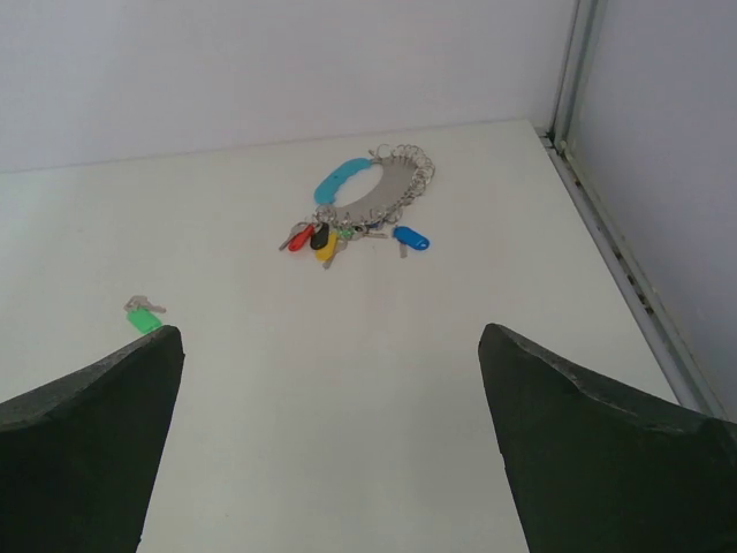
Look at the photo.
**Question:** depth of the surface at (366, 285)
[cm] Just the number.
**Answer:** 54.2

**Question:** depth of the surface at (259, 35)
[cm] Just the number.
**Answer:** 65.0

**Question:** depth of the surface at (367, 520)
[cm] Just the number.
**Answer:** 37.3

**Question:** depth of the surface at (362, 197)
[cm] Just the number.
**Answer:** 65.0

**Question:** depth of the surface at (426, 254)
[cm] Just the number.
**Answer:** 56.8

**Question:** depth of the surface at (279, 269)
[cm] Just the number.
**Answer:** 56.9

